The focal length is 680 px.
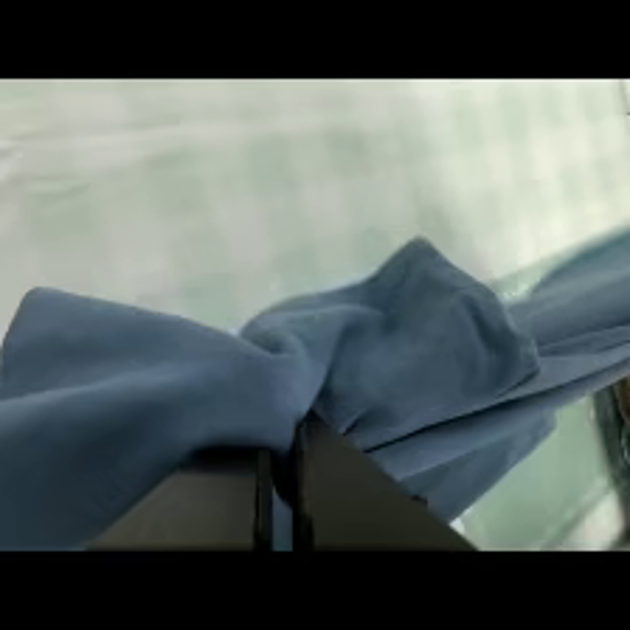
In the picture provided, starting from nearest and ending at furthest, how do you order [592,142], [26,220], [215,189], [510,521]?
[26,220] < [215,189] < [510,521] < [592,142]

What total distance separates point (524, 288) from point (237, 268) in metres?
0.29

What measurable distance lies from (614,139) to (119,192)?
557mm

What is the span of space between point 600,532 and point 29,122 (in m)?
0.61

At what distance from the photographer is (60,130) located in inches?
14.78

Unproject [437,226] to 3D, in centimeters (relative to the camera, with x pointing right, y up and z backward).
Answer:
(11.6, 8.0, -54.3)

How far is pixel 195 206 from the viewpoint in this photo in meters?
0.42

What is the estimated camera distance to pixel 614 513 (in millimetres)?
667

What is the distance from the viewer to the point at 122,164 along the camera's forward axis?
395mm

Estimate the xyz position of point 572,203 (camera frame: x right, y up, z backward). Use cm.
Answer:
(27.3, 12.0, -66.1)

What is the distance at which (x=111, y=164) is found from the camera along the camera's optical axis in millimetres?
393

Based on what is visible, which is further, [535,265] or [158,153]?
[535,265]

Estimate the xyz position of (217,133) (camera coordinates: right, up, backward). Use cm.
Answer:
(-4.8, 12.2, -42.8)

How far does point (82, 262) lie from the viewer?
0.38m

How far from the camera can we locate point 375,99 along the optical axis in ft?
1.70

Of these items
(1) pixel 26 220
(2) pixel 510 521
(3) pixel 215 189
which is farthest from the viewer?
(2) pixel 510 521

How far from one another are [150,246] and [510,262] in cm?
33.6

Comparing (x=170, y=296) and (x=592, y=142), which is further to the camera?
(x=592, y=142)

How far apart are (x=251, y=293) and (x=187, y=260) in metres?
0.05

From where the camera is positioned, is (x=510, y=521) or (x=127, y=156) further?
(x=510, y=521)

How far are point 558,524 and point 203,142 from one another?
457mm

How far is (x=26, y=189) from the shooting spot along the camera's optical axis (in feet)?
1.19

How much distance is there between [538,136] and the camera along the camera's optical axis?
0.64 m
